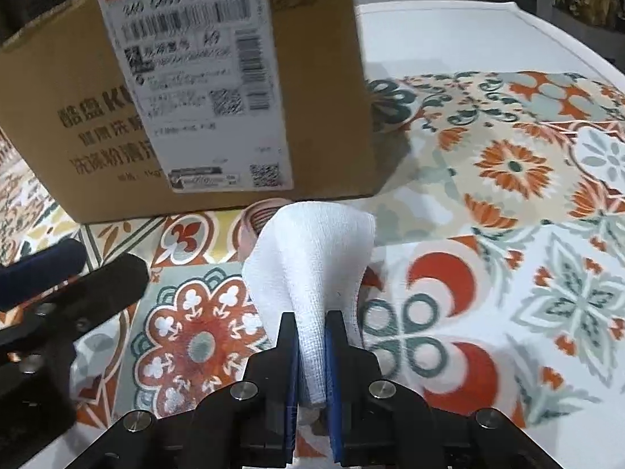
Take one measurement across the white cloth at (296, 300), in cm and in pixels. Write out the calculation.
True size ≈ 4.1 cm
Edges: (250, 295), (355, 307)
Size in the image = √((355 − 250)² + (307 − 295)²) = 106 px
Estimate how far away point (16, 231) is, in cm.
25.9
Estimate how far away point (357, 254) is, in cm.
13.0
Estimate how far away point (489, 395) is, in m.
0.112
